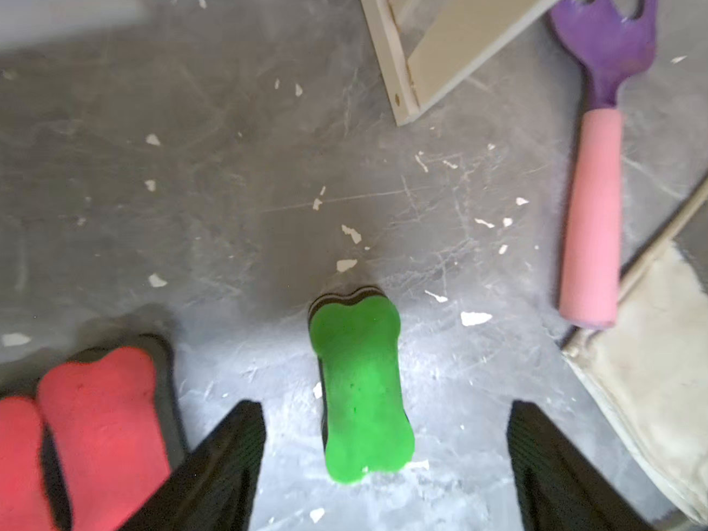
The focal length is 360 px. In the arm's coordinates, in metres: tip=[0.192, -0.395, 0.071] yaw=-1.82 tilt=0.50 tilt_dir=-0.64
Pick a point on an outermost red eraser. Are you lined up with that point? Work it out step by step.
Outermost red eraser: pixel (94, 397)
Going straight down, the gripper lands at: (351, 344)
Gap right in the image ≈ -0.096 m
Gap up in the image ≈ -0.011 m
Image right, in the arm's axes = (cos(yaw), sin(yaw)) = (cos(-1.82), sin(-1.82)) = (-0.247, -0.969)
Image up, in the arm's axes = (-sin(yaw), cos(yaw)) = (0.969, -0.247)
Move = gap right · image right + gap up · image up = -0.096 · (-0.247, -0.969) + (-0.011) · (0.969, -0.247) = (0.013, 0.096) m
New position = tip + move = (0.192, -0.395) + (0.013, 0.096) = (0.205, -0.299) m
Distance to move = √(0.013² + 0.096²) = 0.097 m
Lined up (within 0.02 m)? 0.097 ≥ 0.02, so no
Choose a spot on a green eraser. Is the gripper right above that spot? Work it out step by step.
Green eraser: pixel (354, 329)
Going straight down, the gripper lands at: (351, 344)
Gap right in the image ≈ 0.001 m
Gap up in the image ≈ 0.007 m
Image right, in the arm's axes = (cos(yaw), sin(yaw)) = (cos(-1.82), sin(-1.82)) = (-0.247, -0.969)
Image up, in the arm's axes = (-sin(yaw), cos(yaw)) = (0.969, -0.247)
Move = gap right · image right + gap up · image up = 0.001 · (-0.247, -0.969) + 0.007 · (0.969, -0.247) = (0.007, -0.003) m
New position = tip + move = (0.192, -0.395) + (0.007, -0.003) = (0.199, -0.398) m
Distance to move = √(0.007² + (-0.003)²) = 0.008 m
Lined up (within 0.02 m)? 0.008 < 0.02, so yes
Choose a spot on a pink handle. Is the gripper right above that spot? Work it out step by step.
Pink handle: pixel (588, 298)
Going straight down, the gripper lands at: (351, 344)
Gap right in the image ≈ 0.118 m
Gap up in the image ≈ 0.012 m
Image right, in the arm's axes = (cos(yaw), sin(yaw)) = (cos(-1.82), sin(-1.82)) = (-0.247, -0.969)
Image up, in the arm's axes = (-sin(yaw), cos(yaw)) = (0.969, -0.247)
Move = gap right · image right + gap up · image up = 0.118 · (-0.247, -0.969) + 0.012 · (0.969, -0.247) = (-0.018, -0.117) m
New position = tip + move = (0.192, -0.395) + (-0.018, -0.117) = (0.174, -0.512) m
Distance to move = √((-0.018)² + (-0.117)²) = 0.118 m
Lined up (within 0.02 m)? 0.118 ≥ 0.02, so no
